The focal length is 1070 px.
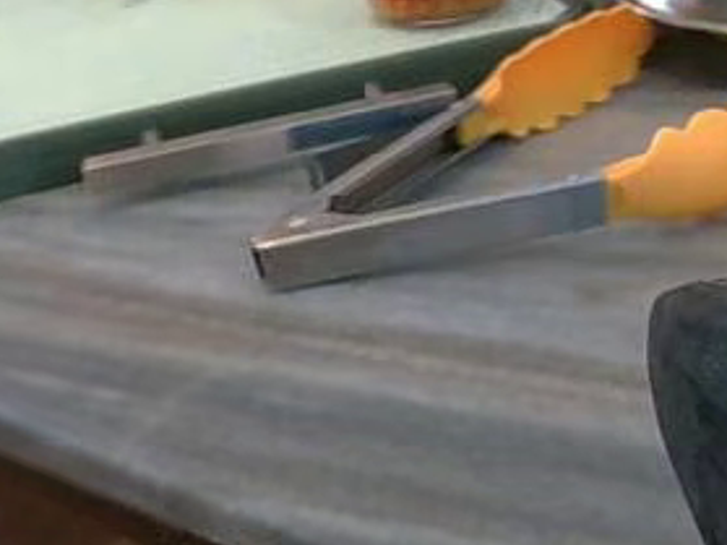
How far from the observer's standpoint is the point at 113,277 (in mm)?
333

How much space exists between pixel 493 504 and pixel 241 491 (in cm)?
5.7

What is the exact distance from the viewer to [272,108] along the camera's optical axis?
1.358ft

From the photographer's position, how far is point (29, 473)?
0.288 m

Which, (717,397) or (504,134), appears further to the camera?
(504,134)

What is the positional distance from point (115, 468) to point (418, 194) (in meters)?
0.140

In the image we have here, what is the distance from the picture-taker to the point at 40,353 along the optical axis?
0.989 ft

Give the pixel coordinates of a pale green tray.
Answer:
(191,56)

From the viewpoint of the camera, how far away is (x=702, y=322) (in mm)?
98

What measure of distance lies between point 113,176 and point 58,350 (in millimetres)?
98

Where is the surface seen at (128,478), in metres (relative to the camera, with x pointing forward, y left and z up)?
(0.261, 0.059, -0.051)

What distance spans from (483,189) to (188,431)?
137 millimetres

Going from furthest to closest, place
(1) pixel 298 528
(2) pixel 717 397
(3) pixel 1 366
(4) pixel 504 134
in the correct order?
(4) pixel 504 134
(3) pixel 1 366
(1) pixel 298 528
(2) pixel 717 397

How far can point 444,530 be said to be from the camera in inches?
8.97

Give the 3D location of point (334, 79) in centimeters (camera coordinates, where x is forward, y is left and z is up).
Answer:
(41.4, 1.2, 7.6)

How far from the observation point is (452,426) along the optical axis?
0.837ft

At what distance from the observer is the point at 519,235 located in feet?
1.020

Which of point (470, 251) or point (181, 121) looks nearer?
point (470, 251)
